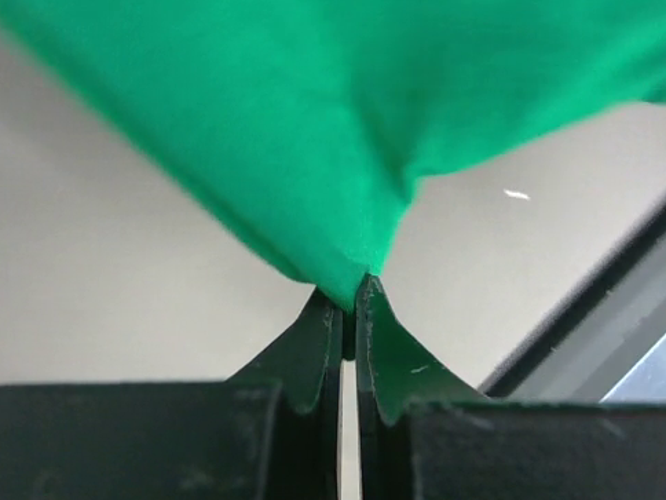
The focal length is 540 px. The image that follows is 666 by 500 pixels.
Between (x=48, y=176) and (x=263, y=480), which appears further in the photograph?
(x=48, y=176)

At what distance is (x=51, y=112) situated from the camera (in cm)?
16.3

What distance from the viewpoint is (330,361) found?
8.9 centimetres

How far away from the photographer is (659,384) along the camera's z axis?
520 millimetres

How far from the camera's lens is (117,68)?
0.509ft

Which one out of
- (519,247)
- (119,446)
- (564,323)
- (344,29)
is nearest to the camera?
(119,446)

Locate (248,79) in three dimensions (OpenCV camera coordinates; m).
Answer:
(-0.027, -0.055, 0.170)

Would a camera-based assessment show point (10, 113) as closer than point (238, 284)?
Yes

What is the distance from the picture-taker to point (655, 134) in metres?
0.320

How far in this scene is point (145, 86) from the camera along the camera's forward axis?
160 mm

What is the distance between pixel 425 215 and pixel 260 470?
0.234 meters

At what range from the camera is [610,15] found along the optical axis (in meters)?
0.175

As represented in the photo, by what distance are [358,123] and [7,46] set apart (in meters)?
0.110

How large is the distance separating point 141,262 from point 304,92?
0.289 feet

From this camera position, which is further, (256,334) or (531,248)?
(531,248)

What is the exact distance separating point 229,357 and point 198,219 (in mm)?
75

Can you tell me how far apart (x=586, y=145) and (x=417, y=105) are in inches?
5.99

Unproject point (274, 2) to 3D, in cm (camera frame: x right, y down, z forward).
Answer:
(-1.9, -7.9, 16.7)

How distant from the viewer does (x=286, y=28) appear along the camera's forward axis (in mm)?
173

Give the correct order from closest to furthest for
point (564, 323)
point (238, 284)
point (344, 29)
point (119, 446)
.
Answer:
1. point (119, 446)
2. point (344, 29)
3. point (238, 284)
4. point (564, 323)

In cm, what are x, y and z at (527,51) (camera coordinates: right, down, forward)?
(6.7, -6.8, 17.9)

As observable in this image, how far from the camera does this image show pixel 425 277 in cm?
28.6

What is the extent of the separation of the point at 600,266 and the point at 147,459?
15.35 inches
